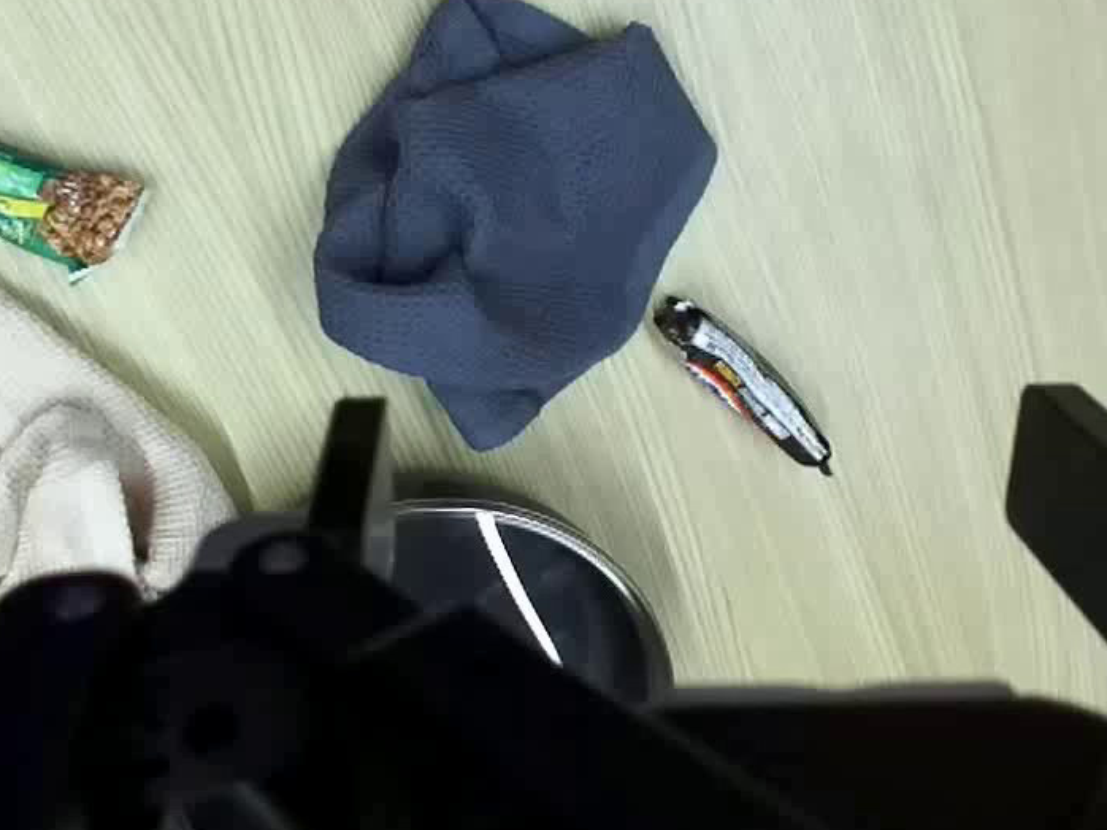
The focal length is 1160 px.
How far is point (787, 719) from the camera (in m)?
0.096
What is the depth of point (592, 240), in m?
0.573
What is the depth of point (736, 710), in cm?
9.8
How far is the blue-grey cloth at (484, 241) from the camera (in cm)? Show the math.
Physical span ≈ 19.9 cm
Endpoints: (396, 368), (636, 25)
Span in the image = √((636 − 396)² + (368 − 25)²) = 419 px
Depth = focal length × physical span ÷ span in the image = 1160 × 19.9 ÷ 419 = 55.1 cm
